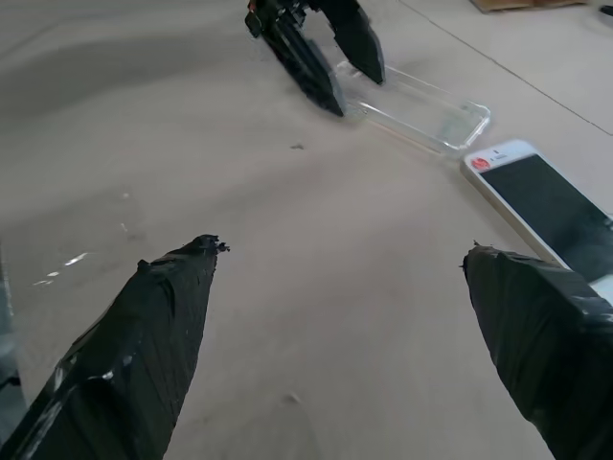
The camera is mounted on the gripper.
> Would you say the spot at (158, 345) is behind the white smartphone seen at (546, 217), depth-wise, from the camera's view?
No
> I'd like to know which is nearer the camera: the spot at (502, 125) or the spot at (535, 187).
The spot at (535, 187)
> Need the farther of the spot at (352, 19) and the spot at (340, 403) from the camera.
The spot at (352, 19)
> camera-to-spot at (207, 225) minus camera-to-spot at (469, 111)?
Around -2.6 inches
